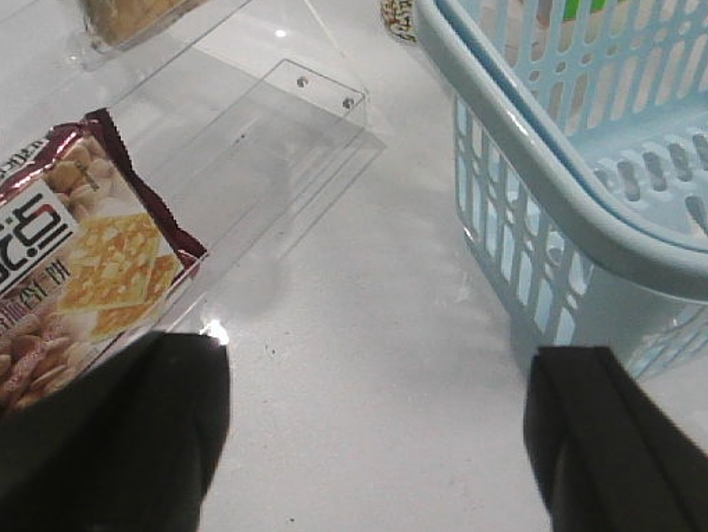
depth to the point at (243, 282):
17.8 inches.
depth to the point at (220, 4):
17.8 inches.
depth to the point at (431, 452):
15.0 inches.
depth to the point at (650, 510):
3.0 inches.
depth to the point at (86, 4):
15.5 inches.
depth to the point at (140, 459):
3.3 inches.
